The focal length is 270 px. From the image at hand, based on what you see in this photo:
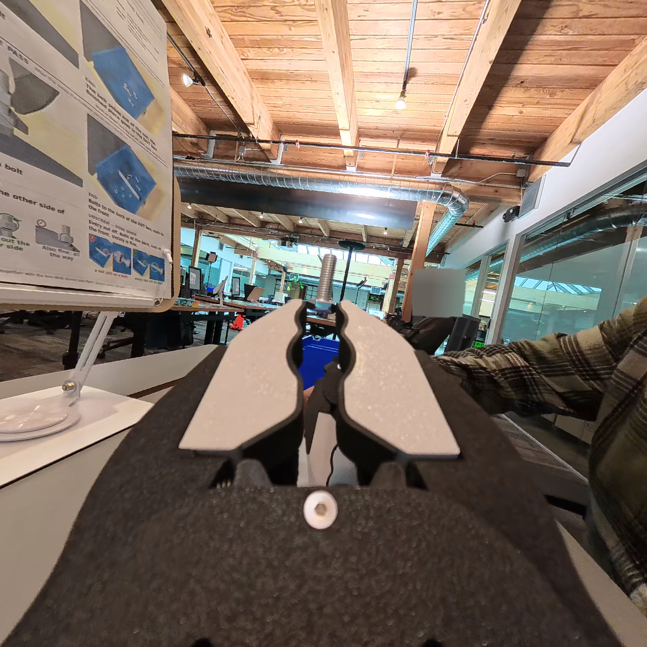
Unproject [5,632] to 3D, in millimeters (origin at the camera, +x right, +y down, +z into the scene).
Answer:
(-162, 157, 138)

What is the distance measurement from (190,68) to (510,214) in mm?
4551

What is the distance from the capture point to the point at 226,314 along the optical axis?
3.24 m

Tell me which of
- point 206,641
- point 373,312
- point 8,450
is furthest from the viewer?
point 373,312

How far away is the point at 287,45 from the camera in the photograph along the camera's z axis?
8.819 ft

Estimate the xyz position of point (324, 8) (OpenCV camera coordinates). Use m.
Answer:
(0.009, -2.319, 1.999)

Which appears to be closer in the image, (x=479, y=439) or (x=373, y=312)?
(x=479, y=439)

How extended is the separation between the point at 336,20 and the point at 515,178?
303.0 cm

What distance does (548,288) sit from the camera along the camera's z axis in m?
3.65

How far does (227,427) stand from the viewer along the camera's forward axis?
6.8 cm

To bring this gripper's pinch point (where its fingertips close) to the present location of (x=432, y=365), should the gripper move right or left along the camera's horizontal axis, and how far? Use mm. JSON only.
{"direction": "right", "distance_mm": 36}

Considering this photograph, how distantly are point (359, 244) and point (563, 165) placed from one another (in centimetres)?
231.2

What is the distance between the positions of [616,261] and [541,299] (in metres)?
0.91

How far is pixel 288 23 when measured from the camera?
2.47 m

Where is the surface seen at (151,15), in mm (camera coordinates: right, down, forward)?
(-252, -452, 398)

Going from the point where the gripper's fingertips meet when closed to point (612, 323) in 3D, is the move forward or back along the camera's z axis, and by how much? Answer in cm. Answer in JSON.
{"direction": "forward", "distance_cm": 22.8}

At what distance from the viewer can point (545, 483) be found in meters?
0.48

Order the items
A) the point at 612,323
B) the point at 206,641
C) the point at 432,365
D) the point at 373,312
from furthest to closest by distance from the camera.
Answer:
the point at 373,312, the point at 612,323, the point at 432,365, the point at 206,641

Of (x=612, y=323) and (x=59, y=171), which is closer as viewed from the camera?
(x=59, y=171)

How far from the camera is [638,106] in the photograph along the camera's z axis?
7.196 ft

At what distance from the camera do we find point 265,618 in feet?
0.12

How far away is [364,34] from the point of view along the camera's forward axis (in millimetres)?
2462

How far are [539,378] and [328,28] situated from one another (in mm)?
2987

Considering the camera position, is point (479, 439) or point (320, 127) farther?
point (320, 127)

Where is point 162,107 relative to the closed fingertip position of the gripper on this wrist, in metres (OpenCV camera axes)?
(-0.242, -0.316, 0.266)

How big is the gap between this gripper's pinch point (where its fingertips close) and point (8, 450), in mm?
346

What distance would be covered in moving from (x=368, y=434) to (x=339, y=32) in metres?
3.28
